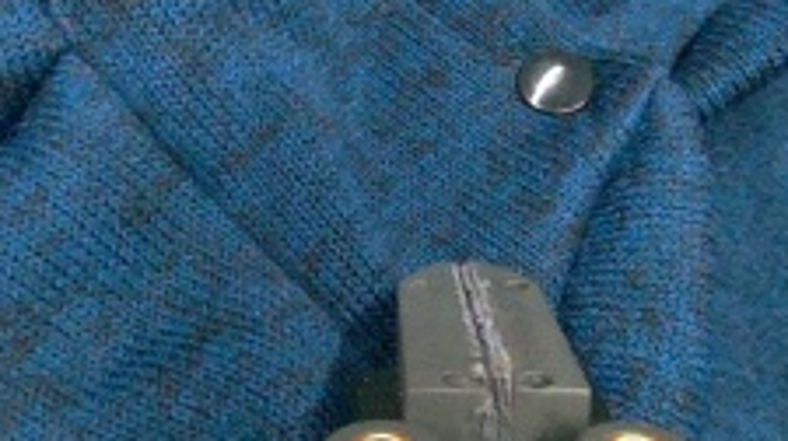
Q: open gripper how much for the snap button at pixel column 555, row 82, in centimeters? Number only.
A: 1.2
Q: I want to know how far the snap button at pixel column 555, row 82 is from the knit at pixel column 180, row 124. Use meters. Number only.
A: 0.060
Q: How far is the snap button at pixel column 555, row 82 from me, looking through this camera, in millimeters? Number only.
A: 121
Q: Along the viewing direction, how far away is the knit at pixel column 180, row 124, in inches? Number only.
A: 4.8
